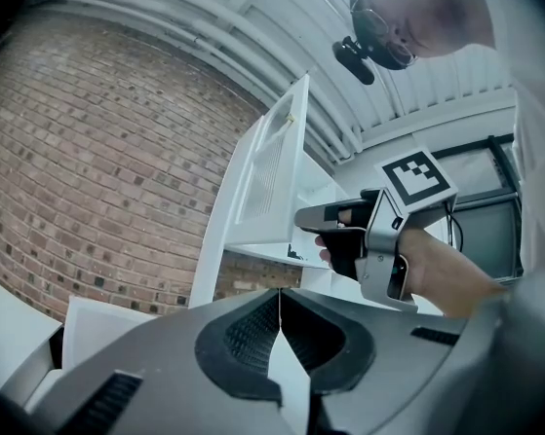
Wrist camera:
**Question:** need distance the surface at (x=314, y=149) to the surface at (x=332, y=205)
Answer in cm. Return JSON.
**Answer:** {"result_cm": 172.5}

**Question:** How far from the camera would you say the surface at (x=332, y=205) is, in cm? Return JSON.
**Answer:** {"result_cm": 16.4}

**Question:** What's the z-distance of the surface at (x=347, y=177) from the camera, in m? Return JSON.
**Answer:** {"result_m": 1.674}

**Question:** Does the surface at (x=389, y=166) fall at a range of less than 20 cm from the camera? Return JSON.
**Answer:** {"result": true}

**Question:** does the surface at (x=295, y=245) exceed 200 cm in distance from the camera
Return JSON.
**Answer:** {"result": false}

